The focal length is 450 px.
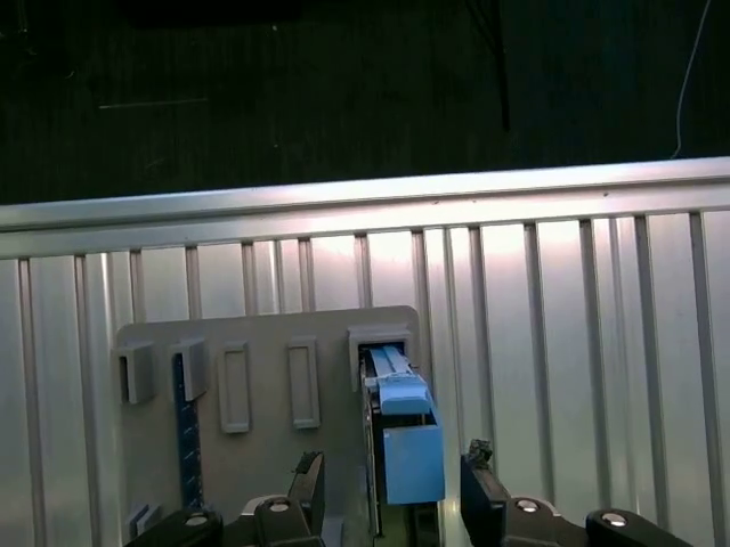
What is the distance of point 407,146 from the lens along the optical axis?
1.090 m

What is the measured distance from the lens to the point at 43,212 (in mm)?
313

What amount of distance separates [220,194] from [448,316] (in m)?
0.181

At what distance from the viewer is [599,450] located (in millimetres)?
316

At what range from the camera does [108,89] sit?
108.1 centimetres

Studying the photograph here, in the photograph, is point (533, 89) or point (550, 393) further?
point (533, 89)

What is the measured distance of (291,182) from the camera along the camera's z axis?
1.084m

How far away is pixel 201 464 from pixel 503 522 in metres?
0.255

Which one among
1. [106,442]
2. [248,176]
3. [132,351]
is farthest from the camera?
[248,176]

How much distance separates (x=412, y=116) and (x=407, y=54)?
0.517 feet

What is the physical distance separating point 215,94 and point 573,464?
3.572ft

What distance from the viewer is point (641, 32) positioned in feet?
3.703

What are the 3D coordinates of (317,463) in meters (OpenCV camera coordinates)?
(-0.015, 0.058, 0.143)

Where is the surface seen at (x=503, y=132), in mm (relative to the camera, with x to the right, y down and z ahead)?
(342, -359, 1100)

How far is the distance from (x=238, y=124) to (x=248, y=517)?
43.31 inches

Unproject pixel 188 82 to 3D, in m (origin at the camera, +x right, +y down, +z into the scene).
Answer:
(-0.423, -0.478, 1.086)

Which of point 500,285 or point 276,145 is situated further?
point 276,145

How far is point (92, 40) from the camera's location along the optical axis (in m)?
1.083

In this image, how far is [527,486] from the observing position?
1.037ft

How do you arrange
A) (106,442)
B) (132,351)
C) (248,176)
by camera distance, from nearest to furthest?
1. (132,351)
2. (106,442)
3. (248,176)

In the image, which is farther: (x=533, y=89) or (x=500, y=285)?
(x=533, y=89)

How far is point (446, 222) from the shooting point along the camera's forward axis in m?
0.318

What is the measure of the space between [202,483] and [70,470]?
0.309 ft
